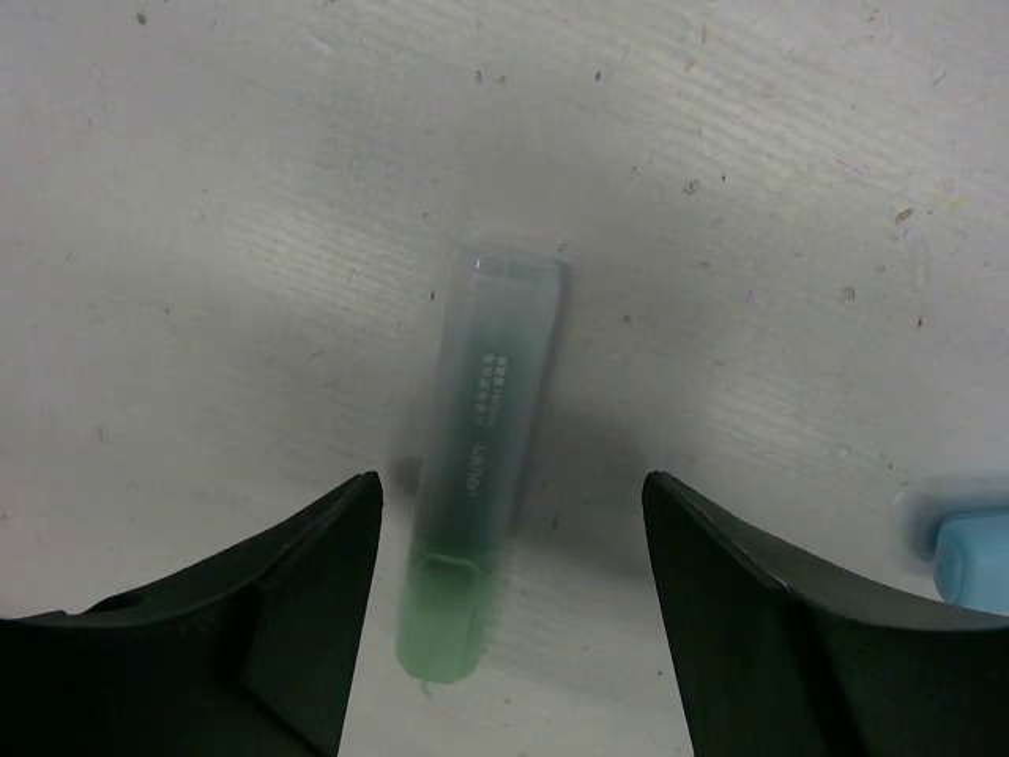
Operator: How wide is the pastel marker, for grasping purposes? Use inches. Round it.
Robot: 1 inch
